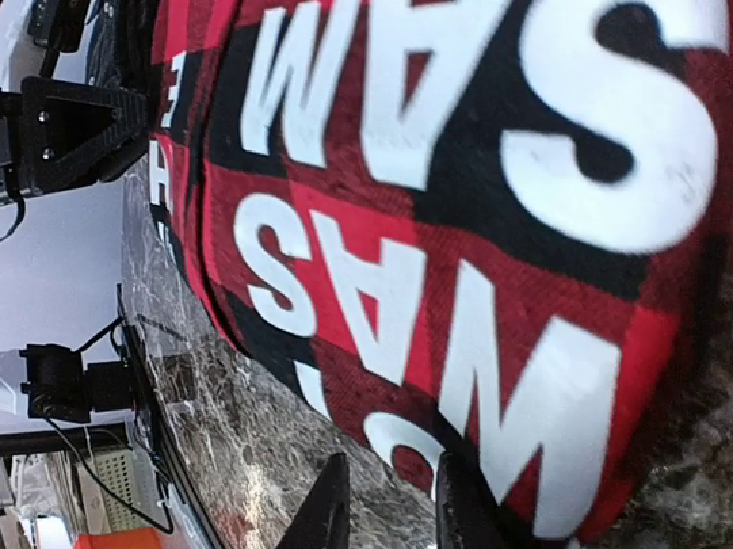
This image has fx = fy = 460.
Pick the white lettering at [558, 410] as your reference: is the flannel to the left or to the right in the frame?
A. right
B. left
B.
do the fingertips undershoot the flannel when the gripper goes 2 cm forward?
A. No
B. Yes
A.
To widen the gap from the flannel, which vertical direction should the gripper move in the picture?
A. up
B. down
B.
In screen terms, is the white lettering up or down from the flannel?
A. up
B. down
B.
